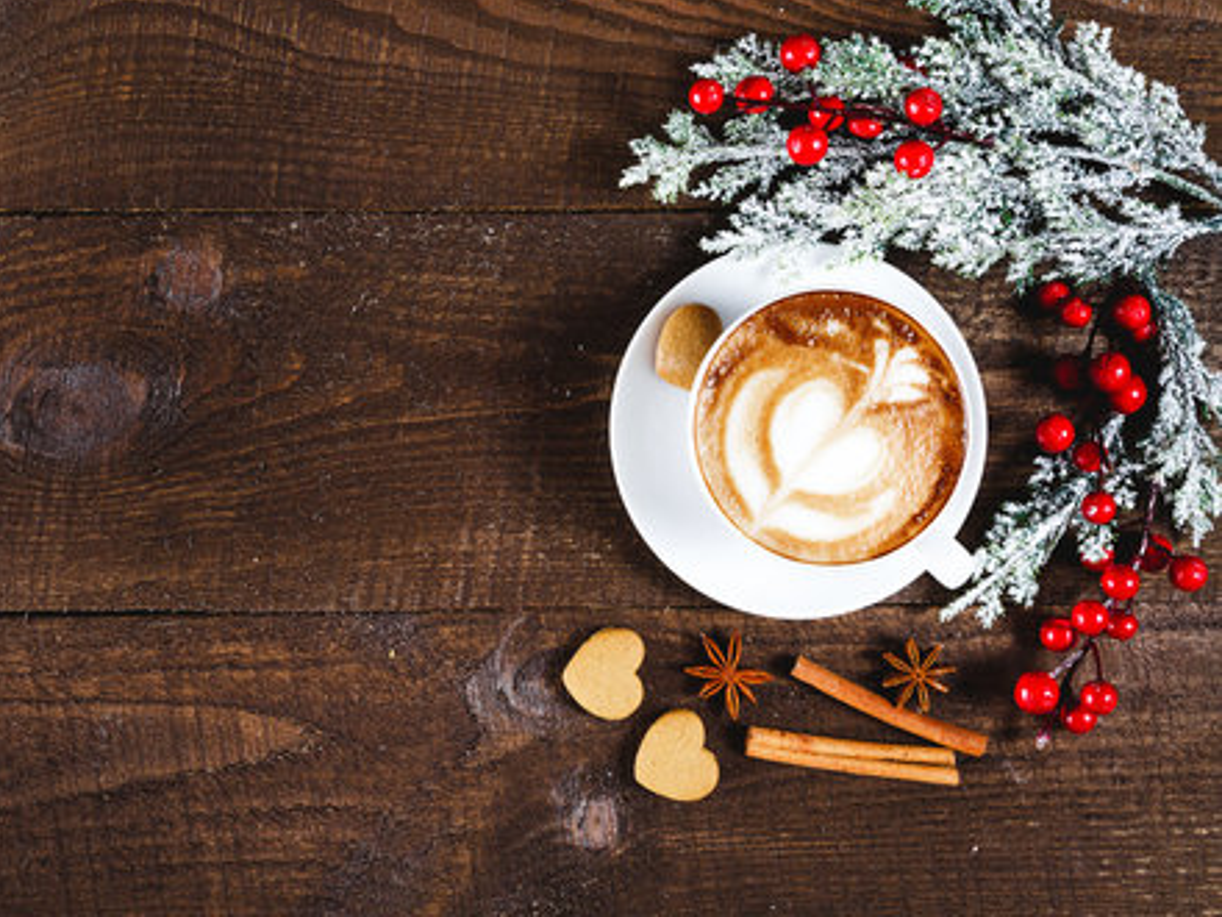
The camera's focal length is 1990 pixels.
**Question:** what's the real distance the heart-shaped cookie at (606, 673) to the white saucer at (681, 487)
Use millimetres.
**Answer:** 81

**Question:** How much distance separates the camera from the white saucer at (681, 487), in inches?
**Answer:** 30.5

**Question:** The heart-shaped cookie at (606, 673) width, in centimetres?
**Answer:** 3.6

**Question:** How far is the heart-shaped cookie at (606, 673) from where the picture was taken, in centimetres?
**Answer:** 79.0

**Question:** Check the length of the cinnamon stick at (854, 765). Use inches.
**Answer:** 3.4

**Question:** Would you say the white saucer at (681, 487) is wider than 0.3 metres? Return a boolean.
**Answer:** false

